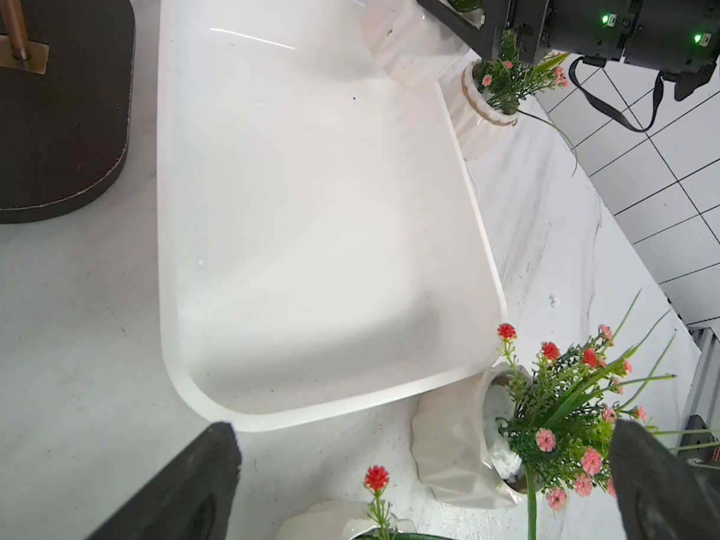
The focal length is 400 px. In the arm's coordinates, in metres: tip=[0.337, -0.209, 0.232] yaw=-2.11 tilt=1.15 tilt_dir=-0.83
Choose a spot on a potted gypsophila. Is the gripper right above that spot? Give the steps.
Potted gypsophila: at (343, 533)
Going straight down, the gripper lands at: (226, 477)
Gap right in the picture ~ 0.046 m
Gap up in the picture ~ -0.024 m
Picture right, in the arm's axes = (cos(yaw), sin(yaw)) = (cos(-2.11), sin(-2.11)) = (-0.513, -0.858)
Picture up, in the arm's axes = (-sin(yaw), cos(yaw)) = (0.858, -0.513)
Move = gap right * picture right + gap up * picture up = 0.046 * (-0.513, -0.858) + (-0.024) * (0.858, -0.513) = (-0.044, -0.027) m
Goal = tip + move = (0.337, -0.209) + (-0.044, -0.027) = (0.293, -0.236) m
Distance to move = sqrt((-0.044)**2 + (-0.027)**2) = 0.052 m
Lined up (within 0.02 m)? 0.052 >= 0.02, so no
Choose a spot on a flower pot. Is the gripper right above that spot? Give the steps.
Flower pot: at (414, 47)
Going straight down, the gripper lands at: (226, 477)
Gap right in the picture ~ 0.054 m
Gap up in the picture ~ 0.290 m
Picture right, in the arm's axes = (cos(yaw), sin(yaw)) = (cos(-2.11), sin(-2.11)) = (-0.513, -0.858)
Picture up, in the arm's axes = (-sin(yaw), cos(yaw)) = (0.858, -0.513)
Move = gap right * picture right + gap up * picture up = 0.054 * (-0.513, -0.858) + 0.290 * (0.858, -0.513) = (0.221, -0.195) m
Goal = tip + move = (0.337, -0.209) + (0.221, -0.195) = (0.558, -0.404) m
Distance to move = sqrt(0.221**2 + (-0.195)**2) = 0.295 m
Lined up (within 0.02 m)? 0.295 >= 0.02, so no
